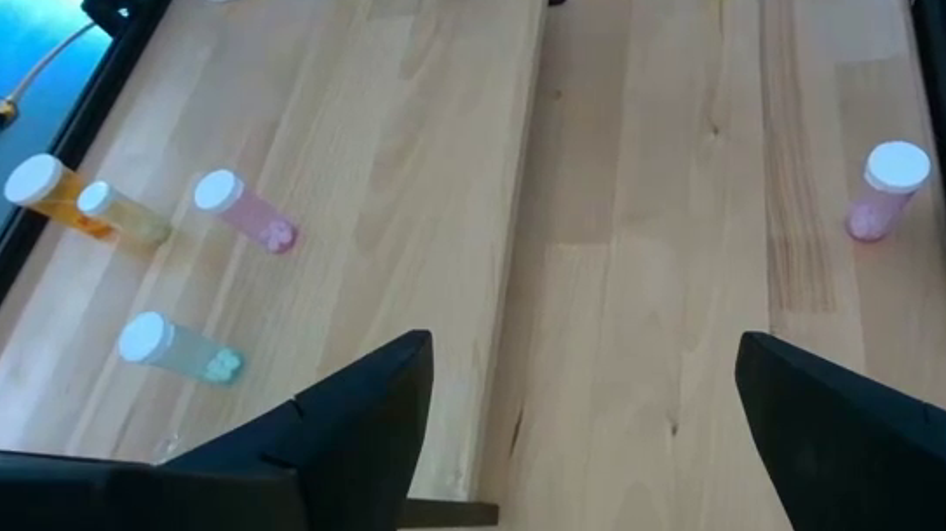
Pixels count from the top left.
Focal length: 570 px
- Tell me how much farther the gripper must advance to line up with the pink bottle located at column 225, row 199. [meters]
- Estimated 0.215 m.
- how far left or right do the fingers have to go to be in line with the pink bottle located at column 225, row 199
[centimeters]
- Best guess: 18.4 cm to the left.
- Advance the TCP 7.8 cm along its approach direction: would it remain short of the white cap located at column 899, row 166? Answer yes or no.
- Yes.
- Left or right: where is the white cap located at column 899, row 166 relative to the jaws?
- From what I can see, right.
